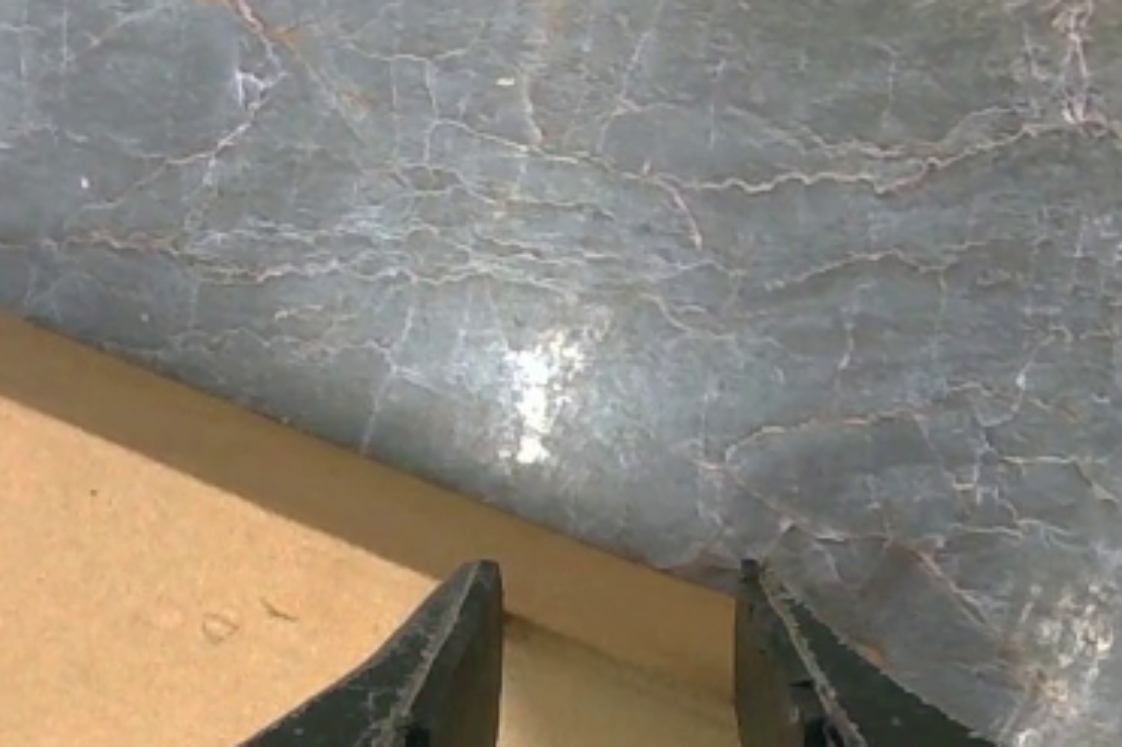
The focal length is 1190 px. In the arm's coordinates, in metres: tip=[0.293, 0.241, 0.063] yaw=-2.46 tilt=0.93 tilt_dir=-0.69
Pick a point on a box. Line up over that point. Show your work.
Box: at (10, 573)
Where the gripper would land: (681, 571)
Gap right in the picture: about -0.091 m
Gap up in the picture: about 0.000 m
Picture right, in the arm's axes = (cos(yaw), sin(yaw)) = (cos(-2.46), sin(-2.46)) = (-0.777, -0.630)
Picture up, in the arm's axes = (-sin(yaw), cos(yaw)) = (0.630, -0.777)
Move = gap right * picture right + gap up * picture up = -0.091 * (-0.777, -0.630) + 0.000 * (0.630, -0.777) = (0.071, 0.057) m
New position = tip + move = (0.293, 0.241) + (0.071, 0.057) = (0.364, 0.298) m
Length of the move = sqrt(0.071^2 + 0.057^2) = 0.091 m
Lined up before the move (within 0.02 m)? 0.091 >= 0.02, so no
